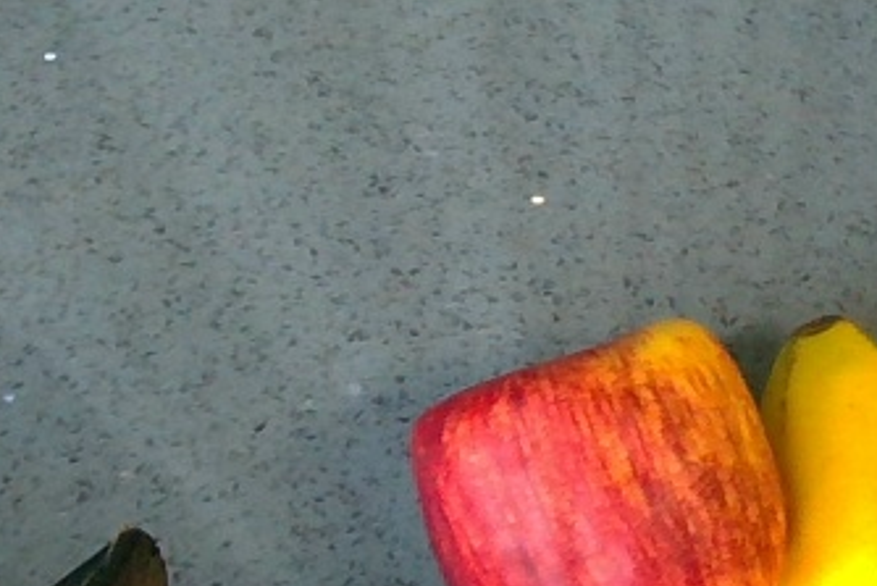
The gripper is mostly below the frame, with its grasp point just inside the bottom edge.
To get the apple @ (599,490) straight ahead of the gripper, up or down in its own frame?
down
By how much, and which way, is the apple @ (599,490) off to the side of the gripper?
0.5 in to the right
